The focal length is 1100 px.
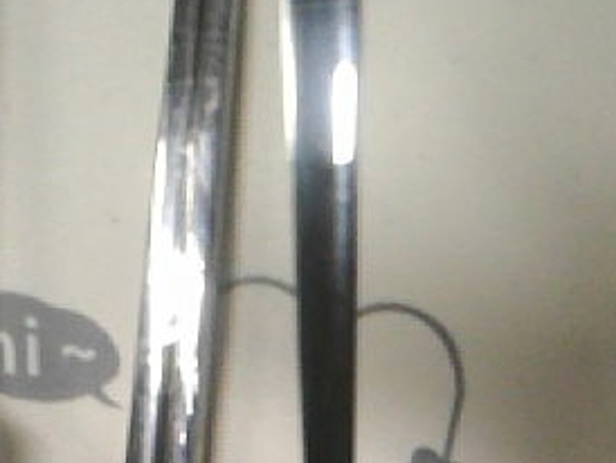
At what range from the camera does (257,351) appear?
0.180 metres

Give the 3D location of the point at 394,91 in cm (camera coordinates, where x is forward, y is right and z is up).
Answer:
(16.9, 1.3, 2.1)

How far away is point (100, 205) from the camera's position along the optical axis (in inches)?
7.22

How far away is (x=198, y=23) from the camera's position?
0.175 meters

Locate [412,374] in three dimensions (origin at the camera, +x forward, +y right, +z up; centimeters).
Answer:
(17.4, 1.7, -2.3)

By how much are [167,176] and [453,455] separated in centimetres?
6.4

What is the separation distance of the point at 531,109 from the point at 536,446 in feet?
0.170

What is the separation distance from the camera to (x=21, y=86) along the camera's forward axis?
0.184 meters

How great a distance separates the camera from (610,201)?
16.3 centimetres

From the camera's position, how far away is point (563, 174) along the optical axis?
165 mm

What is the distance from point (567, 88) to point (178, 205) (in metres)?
0.063

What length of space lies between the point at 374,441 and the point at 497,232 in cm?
3.9

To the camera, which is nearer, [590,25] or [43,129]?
[590,25]

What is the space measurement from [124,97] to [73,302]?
36 millimetres

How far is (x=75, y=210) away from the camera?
18.5cm

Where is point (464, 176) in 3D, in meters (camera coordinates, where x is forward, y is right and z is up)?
(0.168, 0.024, 0.008)

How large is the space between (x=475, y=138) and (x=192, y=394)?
0.205 ft

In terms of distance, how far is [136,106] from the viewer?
0.590ft

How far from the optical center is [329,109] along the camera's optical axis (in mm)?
106
